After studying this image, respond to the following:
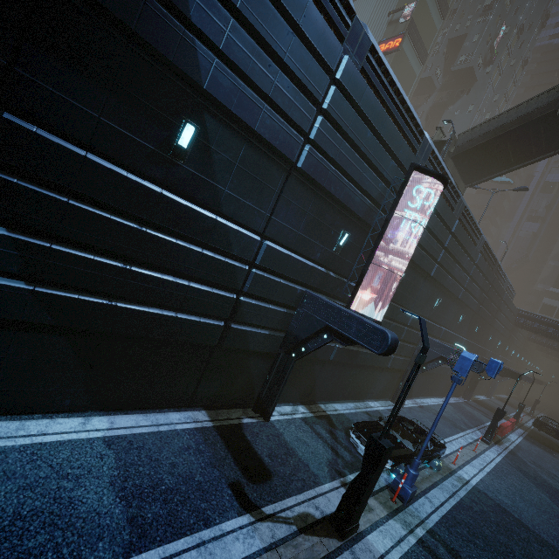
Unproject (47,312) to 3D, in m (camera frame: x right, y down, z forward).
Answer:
(-4.81, 0.68, 5.80)

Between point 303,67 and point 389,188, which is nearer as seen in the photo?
point 303,67

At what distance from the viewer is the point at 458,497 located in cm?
1072

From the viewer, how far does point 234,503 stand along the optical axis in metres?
6.43

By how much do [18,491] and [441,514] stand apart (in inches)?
456

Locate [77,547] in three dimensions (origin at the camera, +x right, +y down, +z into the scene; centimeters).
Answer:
(-325, 430, 449)

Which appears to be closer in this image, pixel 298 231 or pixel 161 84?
pixel 161 84

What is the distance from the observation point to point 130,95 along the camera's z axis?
224 inches

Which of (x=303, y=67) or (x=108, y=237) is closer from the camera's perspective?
(x=108, y=237)

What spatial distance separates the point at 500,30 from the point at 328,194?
53.5m

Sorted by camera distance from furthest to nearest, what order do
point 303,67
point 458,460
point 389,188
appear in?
point 458,460 → point 389,188 → point 303,67

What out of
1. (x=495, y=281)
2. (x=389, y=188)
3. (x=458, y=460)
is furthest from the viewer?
(x=495, y=281)

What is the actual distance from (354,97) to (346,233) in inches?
175

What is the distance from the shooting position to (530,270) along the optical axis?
78.4m

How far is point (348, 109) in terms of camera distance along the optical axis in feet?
29.1

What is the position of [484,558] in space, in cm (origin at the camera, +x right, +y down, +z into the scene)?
(597, 813, 814)

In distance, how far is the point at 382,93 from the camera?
33.2 feet

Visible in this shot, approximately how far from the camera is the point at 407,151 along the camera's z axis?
11344 millimetres

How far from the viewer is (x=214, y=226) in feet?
24.3

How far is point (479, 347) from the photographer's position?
2836 cm

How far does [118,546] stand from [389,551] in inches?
249

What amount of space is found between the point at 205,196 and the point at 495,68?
55774 mm

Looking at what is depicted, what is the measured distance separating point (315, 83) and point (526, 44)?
61.2m
